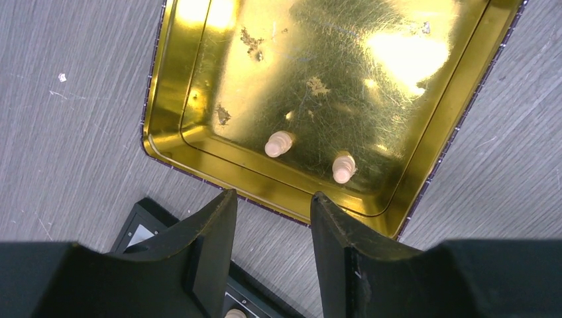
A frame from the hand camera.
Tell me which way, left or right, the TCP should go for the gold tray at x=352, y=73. From the hand's current position, the gold tray at x=352, y=73 is to the right.
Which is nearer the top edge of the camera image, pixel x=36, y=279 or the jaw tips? The jaw tips are closer to the top edge than pixel x=36, y=279.
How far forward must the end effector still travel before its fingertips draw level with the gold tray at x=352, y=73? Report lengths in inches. Measured along the approach axis, the fingertips are short of the gold tray at x=352, y=73 by 3.3 in.
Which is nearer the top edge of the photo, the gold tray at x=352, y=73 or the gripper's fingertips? The gold tray at x=352, y=73 is nearer the top of the photo than the gripper's fingertips.
